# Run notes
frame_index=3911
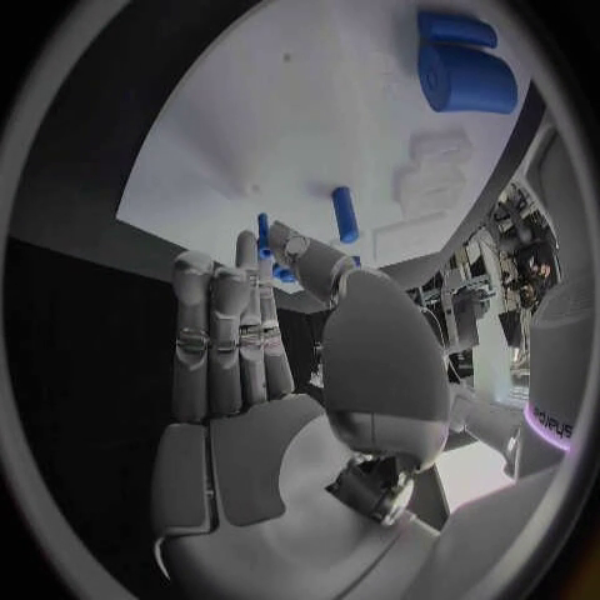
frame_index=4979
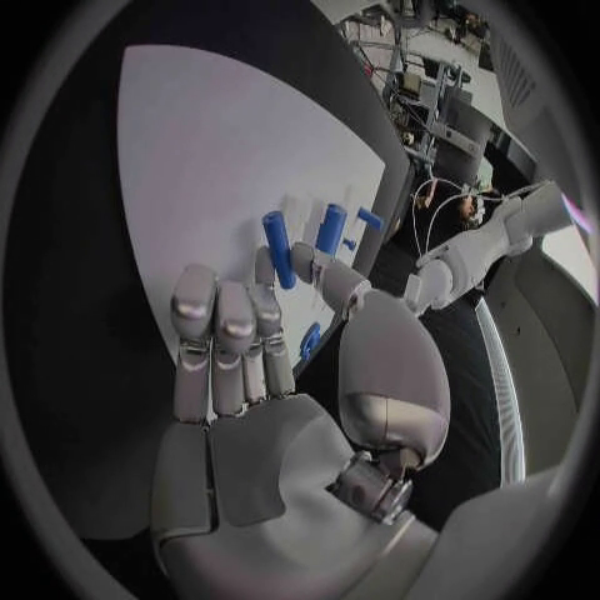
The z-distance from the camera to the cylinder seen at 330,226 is 6.1 inches.
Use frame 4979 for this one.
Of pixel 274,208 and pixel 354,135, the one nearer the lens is pixel 274,208.
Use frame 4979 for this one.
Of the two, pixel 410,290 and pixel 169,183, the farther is pixel 410,290.
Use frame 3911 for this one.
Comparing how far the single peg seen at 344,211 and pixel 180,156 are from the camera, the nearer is pixel 180,156.
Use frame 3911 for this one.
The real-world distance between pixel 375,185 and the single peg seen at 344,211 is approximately 2.0 inches.
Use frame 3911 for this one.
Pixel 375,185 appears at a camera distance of 5.6 inches.
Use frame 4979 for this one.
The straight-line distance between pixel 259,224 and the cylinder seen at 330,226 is 2.8 inches.
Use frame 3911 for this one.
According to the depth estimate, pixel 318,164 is 4.7 inches from the camera.
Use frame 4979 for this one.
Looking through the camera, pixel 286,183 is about 4.8 inches away.
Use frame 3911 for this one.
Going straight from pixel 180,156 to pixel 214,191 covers 1.6 inches.
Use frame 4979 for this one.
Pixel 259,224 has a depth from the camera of 4.8 inches.
